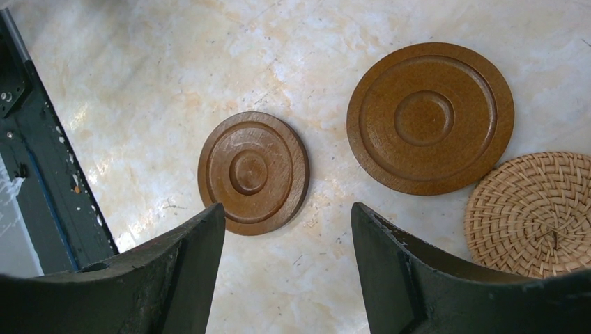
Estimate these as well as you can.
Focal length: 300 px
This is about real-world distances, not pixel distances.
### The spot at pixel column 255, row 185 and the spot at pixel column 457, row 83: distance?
17.6 cm

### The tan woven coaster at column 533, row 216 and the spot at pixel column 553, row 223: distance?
1.1 cm

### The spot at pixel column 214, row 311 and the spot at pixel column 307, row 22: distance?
27.8 cm

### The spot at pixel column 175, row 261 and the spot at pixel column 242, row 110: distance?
21.5 cm

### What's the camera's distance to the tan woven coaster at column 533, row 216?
19.2 cm

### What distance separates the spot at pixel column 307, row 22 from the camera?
26.2 cm

